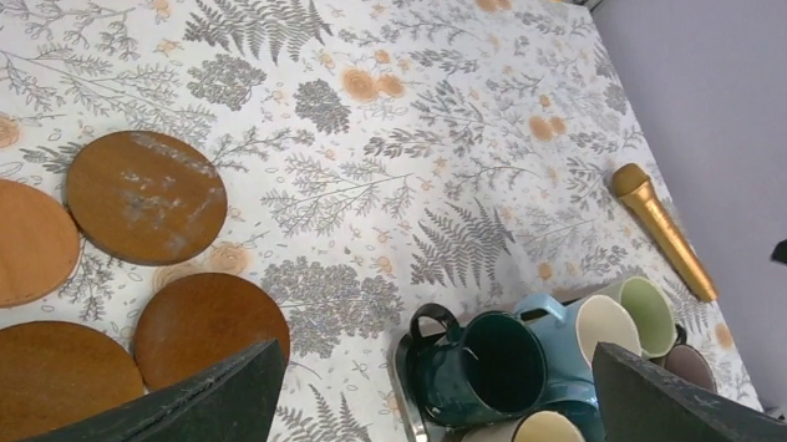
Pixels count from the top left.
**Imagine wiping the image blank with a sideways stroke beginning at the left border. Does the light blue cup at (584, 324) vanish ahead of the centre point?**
no

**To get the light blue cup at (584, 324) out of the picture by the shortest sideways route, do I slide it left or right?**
right

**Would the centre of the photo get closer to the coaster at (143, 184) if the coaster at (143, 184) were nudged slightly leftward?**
no

